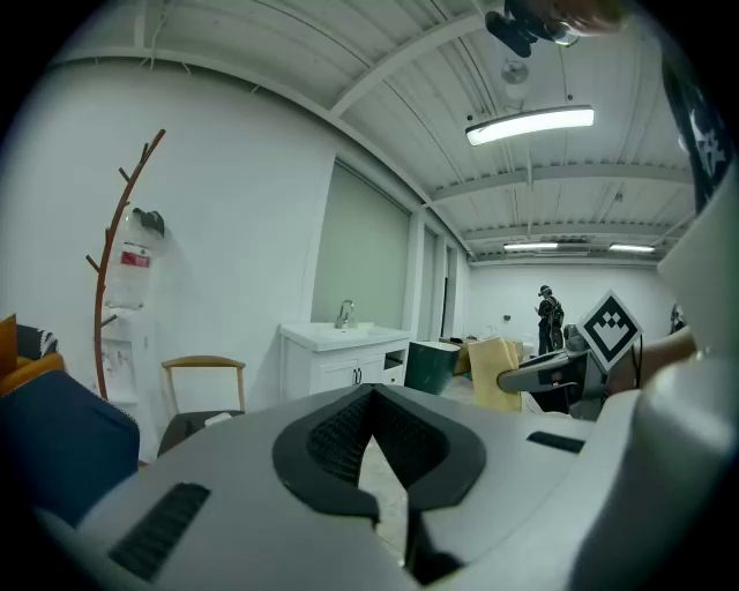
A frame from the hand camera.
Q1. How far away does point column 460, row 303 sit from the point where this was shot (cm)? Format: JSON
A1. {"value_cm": 423}

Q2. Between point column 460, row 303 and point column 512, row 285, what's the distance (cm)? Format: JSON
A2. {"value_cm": 186}

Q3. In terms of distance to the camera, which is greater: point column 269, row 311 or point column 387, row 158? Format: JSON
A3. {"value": "point column 387, row 158"}

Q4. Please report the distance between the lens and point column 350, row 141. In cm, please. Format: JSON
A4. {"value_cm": 159}

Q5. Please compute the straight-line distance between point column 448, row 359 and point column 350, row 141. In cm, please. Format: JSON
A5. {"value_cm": 272}

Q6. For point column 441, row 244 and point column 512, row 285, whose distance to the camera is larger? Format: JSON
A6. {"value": "point column 512, row 285"}

